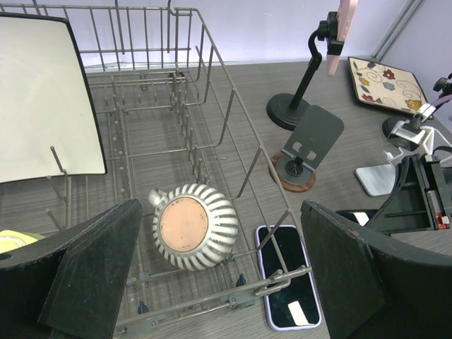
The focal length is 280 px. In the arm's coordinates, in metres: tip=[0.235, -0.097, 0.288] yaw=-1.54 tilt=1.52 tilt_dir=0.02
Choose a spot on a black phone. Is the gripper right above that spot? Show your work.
Black phone: at (292, 308)
Where the gripper would land: (187, 307)
Error right in the picture ≈ 0.143 m
Error up in the picture ≈ 0.000 m
Picture right, in the arm's axes = (cos(yaw), sin(yaw)) = (cos(-1.54), sin(-1.54)) = (0.031, -1.000)
Picture up, in the arm's axes = (-sin(yaw), cos(yaw)) = (1.000, 0.031)
Move = error right * picture right + error up * picture up = 0.143 * (0.031, -1.000) + 0.000 * (1.000, 0.031) = (0.004, -0.143) m
Goal = tip + move = (0.235, -0.097) + (0.004, -0.143) = (0.239, -0.240) m
Distance to move = sqrt(0.004^2 + (-0.143)^2) = 0.143 m
Lined up (within 0.02 m)? 0.143 >= 0.02, so no
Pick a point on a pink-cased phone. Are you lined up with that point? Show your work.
Pink-cased phone: at (333, 59)
Where the gripper would land: (187, 307)
Error right in the picture ≈ 0.213 m
Error up in the picture ≈ 0.364 m
Picture right, in the arm's axes = (cos(yaw), sin(yaw)) = (cos(-1.54), sin(-1.54)) = (0.031, -1.000)
Picture up, in the arm's axes = (-sin(yaw), cos(yaw)) = (1.000, 0.031)
Move = error right * picture right + error up * picture up = 0.213 * (0.031, -1.000) + 0.364 * (1.000, 0.031) = (0.371, -0.202) m
Goal = tip + move = (0.235, -0.097) + (0.371, -0.202) = (0.606, -0.299) m
Distance to move = sqrt(0.371^2 + (-0.202)^2) = 0.422 m
Lined up (within 0.02 m)? 0.422 >= 0.02, so no
